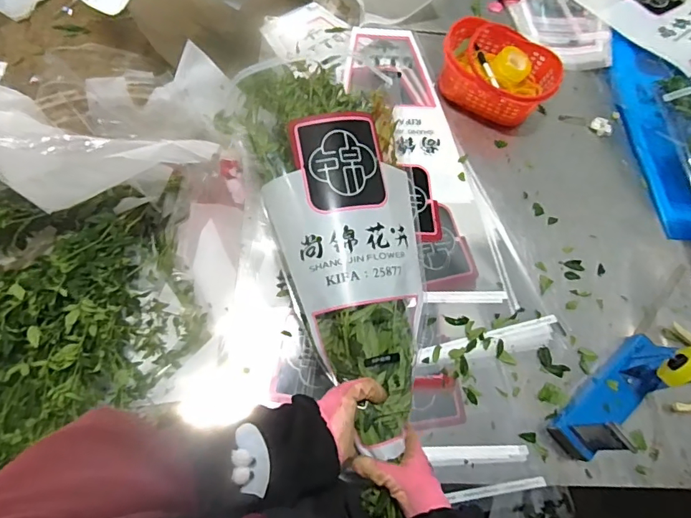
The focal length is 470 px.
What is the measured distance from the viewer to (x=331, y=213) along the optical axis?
60.0cm

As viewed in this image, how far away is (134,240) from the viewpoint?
3.847 feet

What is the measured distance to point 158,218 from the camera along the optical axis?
1.198 m

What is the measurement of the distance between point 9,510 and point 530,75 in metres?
0.910

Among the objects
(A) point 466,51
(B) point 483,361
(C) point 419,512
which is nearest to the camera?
(C) point 419,512

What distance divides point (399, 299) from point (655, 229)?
52.5cm

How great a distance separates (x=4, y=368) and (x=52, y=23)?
1.524 meters

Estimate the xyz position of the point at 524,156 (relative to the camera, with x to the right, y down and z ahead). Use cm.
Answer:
(31.8, -18.2, 84.8)

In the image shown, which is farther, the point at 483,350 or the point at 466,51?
the point at 466,51

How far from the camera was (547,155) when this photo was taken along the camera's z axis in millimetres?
849

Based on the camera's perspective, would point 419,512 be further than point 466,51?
No

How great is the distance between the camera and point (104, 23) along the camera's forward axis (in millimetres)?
1828

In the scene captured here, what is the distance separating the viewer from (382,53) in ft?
2.909

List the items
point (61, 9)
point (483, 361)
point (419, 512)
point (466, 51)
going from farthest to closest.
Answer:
point (61, 9) → point (466, 51) → point (483, 361) → point (419, 512)

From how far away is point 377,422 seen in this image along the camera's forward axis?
55.1 cm

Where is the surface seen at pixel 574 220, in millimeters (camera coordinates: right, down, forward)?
(387, -66, 808)

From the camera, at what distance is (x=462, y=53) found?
0.828 m

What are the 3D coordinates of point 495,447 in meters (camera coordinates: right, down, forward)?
(0.217, 0.275, 0.691)

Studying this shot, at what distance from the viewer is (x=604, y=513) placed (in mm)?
1372

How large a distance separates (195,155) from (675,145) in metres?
0.919

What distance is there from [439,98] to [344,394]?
1.896ft

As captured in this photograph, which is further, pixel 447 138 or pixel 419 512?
pixel 447 138

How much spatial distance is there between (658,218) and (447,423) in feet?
1.738
